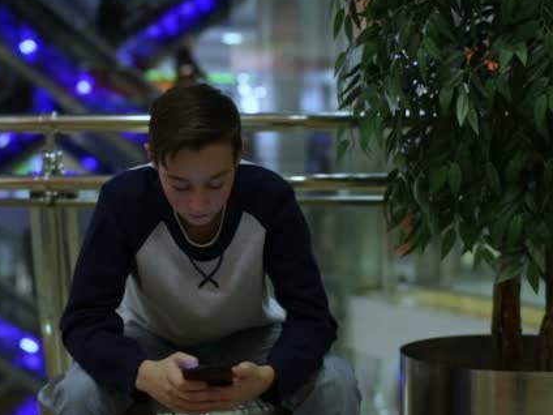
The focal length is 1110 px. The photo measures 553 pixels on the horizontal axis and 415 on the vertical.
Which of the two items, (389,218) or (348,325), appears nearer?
(389,218)

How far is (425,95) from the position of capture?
2249 millimetres

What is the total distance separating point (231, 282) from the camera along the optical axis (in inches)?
85.2

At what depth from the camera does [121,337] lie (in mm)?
2045

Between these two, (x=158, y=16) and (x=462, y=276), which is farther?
(x=158, y=16)

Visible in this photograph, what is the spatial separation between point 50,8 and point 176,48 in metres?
1.89

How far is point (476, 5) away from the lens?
220 centimetres

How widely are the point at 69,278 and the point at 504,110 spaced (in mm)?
1368

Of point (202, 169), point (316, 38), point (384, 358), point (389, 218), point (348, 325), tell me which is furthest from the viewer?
point (316, 38)

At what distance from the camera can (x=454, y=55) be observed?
2.15 metres

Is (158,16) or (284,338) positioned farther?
(158,16)

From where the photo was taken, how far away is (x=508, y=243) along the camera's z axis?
2163mm

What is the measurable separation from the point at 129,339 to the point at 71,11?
10.6m

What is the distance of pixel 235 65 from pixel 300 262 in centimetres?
1535

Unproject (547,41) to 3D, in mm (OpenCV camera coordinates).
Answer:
(502, -309, 2048)

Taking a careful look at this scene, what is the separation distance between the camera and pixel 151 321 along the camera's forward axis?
2263mm

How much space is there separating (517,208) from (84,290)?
852 millimetres

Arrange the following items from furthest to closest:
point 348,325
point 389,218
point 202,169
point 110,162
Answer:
point 110,162 > point 348,325 > point 389,218 > point 202,169

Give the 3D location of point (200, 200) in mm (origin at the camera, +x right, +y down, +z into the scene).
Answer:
(-137, -13, 1998)

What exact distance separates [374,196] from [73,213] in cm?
81

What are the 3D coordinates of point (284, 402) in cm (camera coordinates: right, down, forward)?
(2, 36, 206)

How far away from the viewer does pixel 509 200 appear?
2181mm

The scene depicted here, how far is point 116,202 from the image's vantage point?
7.07 ft
